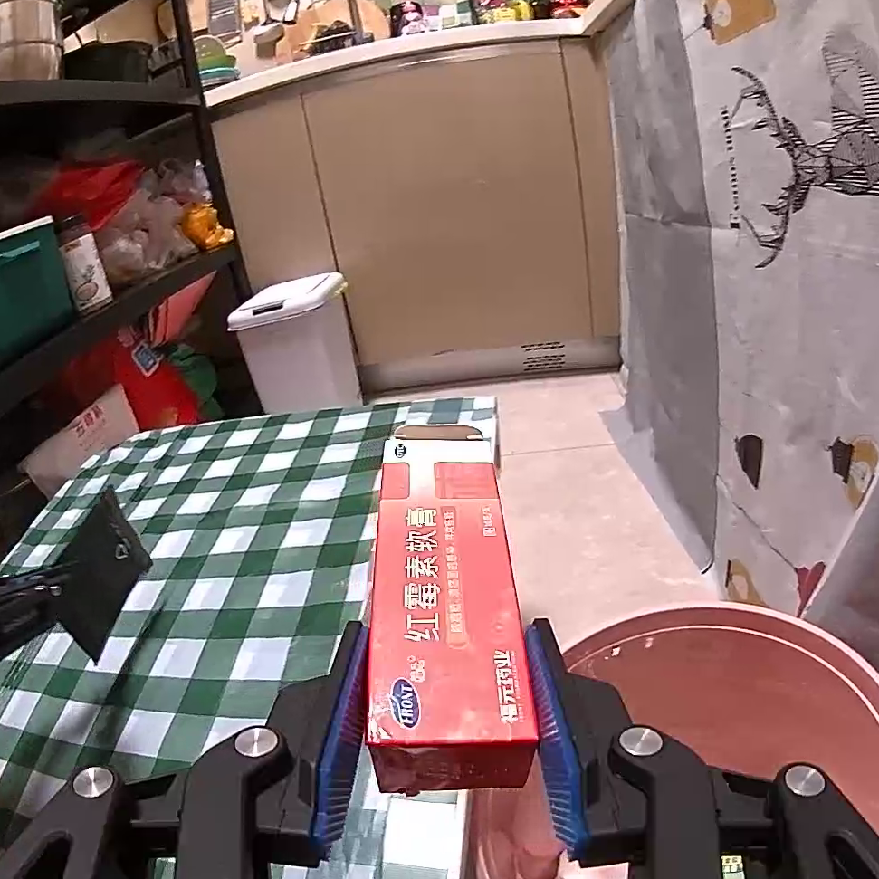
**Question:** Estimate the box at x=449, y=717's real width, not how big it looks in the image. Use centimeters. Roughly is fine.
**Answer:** 3 centimetres

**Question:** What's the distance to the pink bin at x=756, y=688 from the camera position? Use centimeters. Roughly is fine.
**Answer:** 32 centimetres

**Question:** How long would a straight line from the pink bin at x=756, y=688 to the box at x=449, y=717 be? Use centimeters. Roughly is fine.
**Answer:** 31 centimetres

